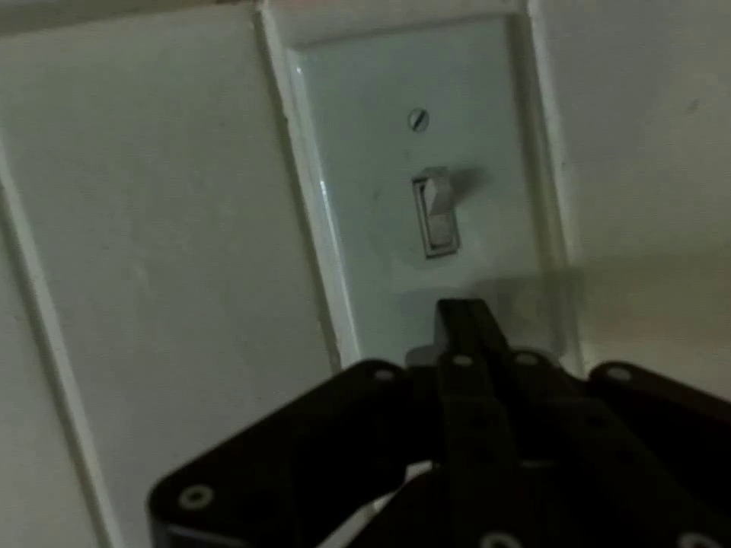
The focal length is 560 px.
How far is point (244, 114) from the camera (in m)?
0.166
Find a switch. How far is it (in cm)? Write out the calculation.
Location: (438, 214)
Edges: (429, 167), (445, 256)
Apparent size = sqrt((445 - 429)^2 + (256 - 167)^2) = 90 px
Real size ≈ 2.8 cm
Depth = focal length * real size / apparent size = 560 * 2.8 / 90 = 17.4 cm
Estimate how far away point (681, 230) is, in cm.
19.5
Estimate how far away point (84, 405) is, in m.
0.167
